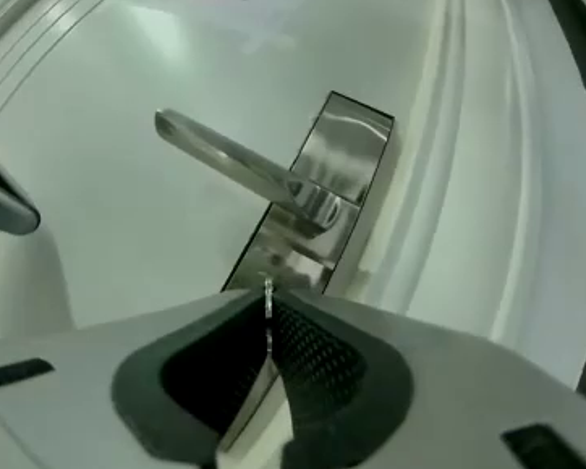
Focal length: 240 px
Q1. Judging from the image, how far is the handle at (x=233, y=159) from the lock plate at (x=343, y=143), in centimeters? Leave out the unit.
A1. 11.5

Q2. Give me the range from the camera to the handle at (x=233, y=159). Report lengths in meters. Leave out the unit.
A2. 0.129

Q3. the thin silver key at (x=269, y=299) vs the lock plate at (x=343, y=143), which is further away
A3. lock plate

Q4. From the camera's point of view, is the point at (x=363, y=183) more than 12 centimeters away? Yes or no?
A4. yes

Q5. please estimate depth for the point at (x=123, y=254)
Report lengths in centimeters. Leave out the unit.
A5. 18.5

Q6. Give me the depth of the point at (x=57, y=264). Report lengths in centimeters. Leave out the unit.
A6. 17.8

